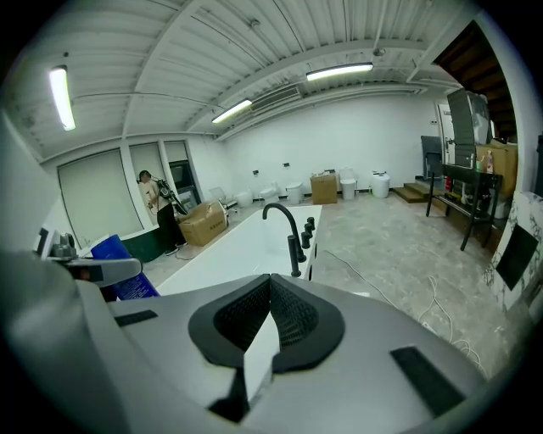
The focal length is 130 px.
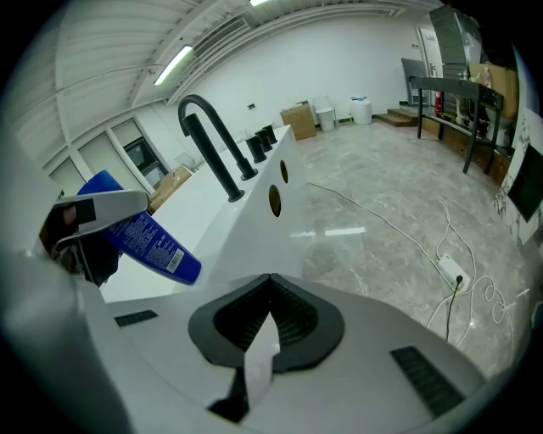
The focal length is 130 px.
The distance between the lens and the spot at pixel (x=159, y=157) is 2.57 m.
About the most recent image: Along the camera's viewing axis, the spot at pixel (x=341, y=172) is 1.13 m out.
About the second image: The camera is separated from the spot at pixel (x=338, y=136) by 1.85 m.
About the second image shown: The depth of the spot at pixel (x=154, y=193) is 1.99 m.
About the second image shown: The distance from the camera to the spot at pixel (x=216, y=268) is 0.17 m.
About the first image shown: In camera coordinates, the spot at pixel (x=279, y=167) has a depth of 3.73 m.
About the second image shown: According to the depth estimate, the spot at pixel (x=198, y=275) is 0.16 m from the camera.
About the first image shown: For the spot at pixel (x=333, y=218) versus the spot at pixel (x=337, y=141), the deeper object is the spot at pixel (x=337, y=141).
